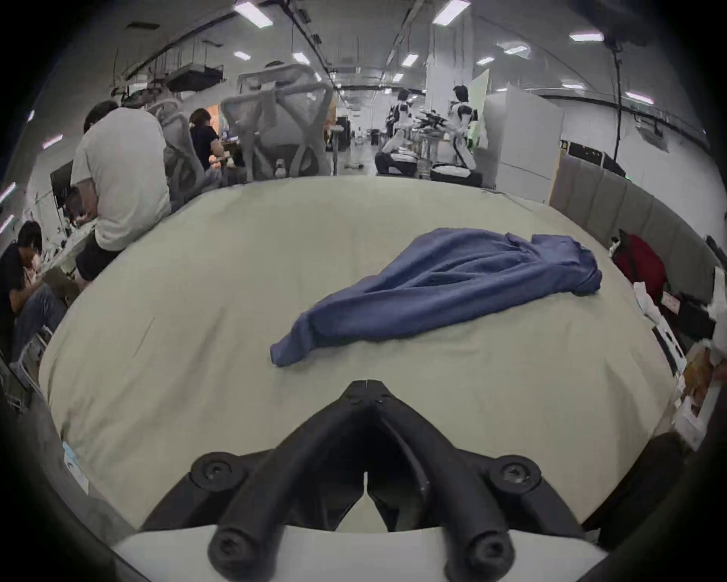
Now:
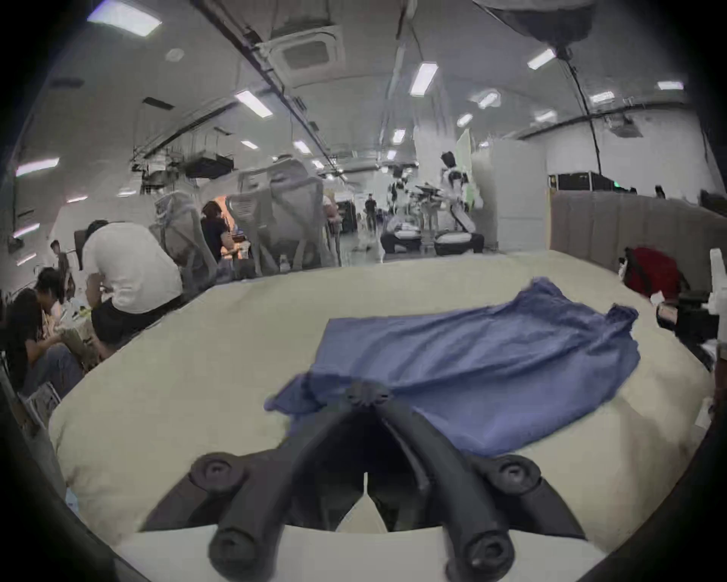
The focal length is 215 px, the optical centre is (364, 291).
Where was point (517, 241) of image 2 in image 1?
[516, 190]
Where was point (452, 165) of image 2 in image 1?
[464, 100]
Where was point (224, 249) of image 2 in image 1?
[213, 157]
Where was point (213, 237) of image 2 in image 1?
[201, 145]
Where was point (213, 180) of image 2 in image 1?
[199, 92]
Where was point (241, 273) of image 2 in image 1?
[230, 181]
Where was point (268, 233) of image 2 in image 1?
[265, 137]
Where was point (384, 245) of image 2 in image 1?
[378, 165]
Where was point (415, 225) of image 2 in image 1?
[413, 151]
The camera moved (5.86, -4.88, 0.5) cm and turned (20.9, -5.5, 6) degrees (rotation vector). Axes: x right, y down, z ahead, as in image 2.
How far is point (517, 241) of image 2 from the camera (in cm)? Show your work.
In image 1: (516, 190)
Lens distortion: too large to triangulate
Depth ≈ 259.5 cm
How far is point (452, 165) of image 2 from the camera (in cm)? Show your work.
In image 1: (464, 100)
Lens distortion: too large to triangulate
Depth ≈ 248.2 cm
